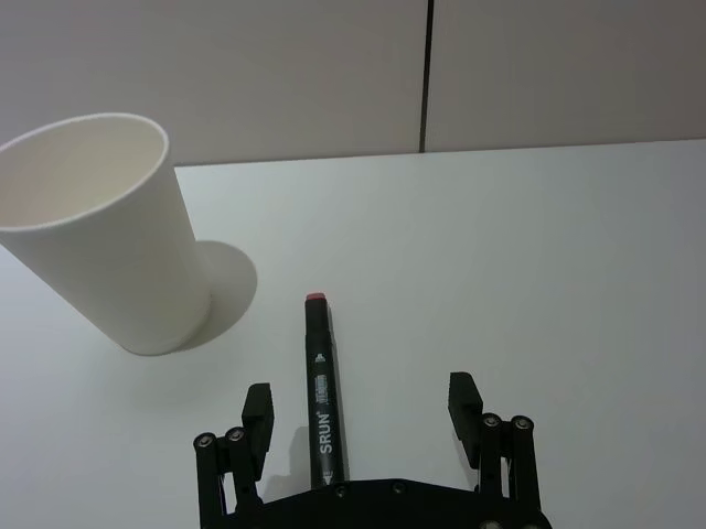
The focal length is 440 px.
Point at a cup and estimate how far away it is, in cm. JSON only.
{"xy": [94, 217], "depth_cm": 15.9}
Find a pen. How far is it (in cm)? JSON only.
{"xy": [324, 434], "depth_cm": 19.6}
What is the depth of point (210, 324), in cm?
25.8
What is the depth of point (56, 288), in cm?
19.4
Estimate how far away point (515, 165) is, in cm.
33.5
